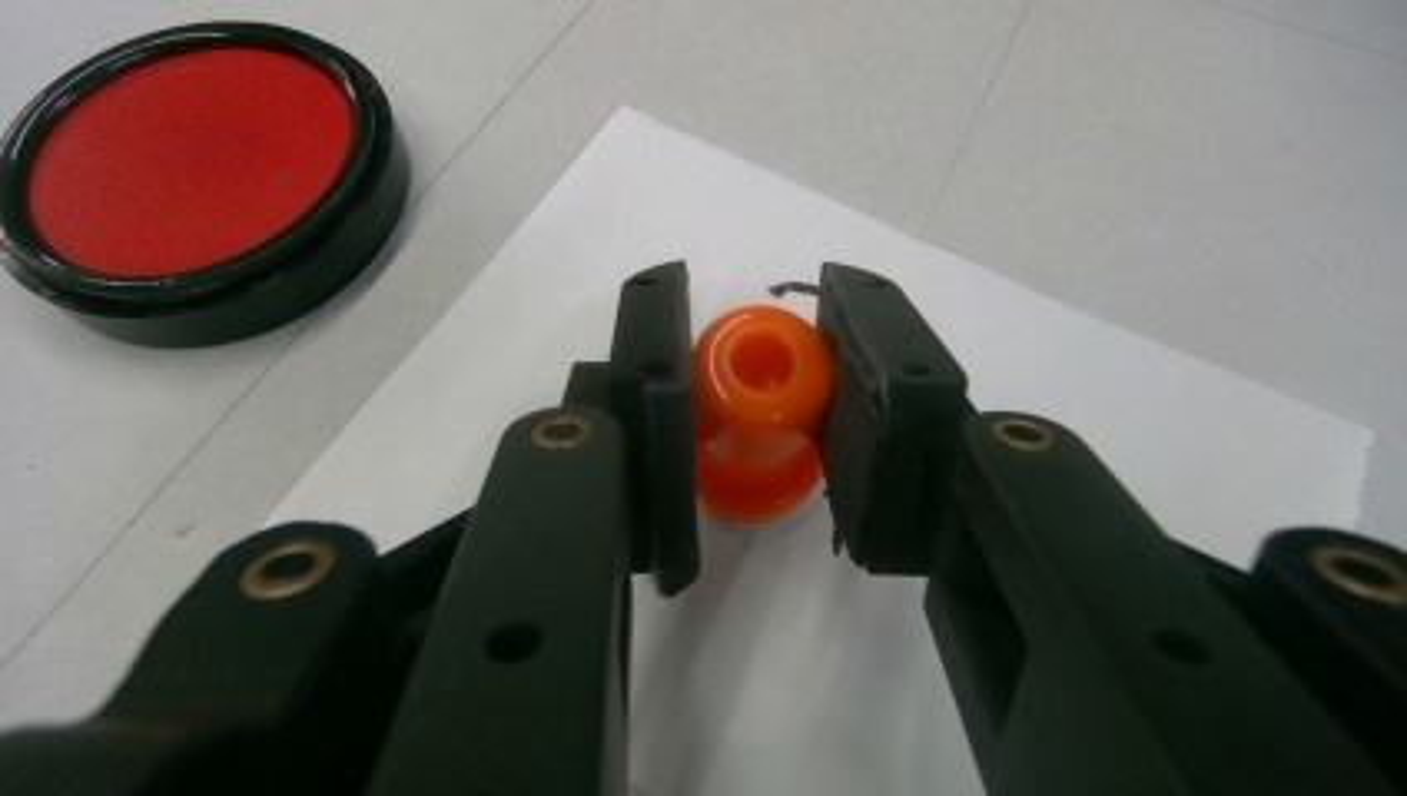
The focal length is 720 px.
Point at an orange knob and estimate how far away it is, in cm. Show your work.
Location: (764, 376)
Edges: (763, 306), (763, 522)
Span in pixels = 522 - 306 = 216 px
Physical span ≈ 3.2 cm
Distance = focal length · physical span / span in pixels = 720 · 3.2 / 216 = 10.7 cm
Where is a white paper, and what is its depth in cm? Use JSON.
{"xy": [794, 701], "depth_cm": 10.2}
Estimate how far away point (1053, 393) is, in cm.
12.5
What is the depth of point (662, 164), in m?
0.145
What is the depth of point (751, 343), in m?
0.100
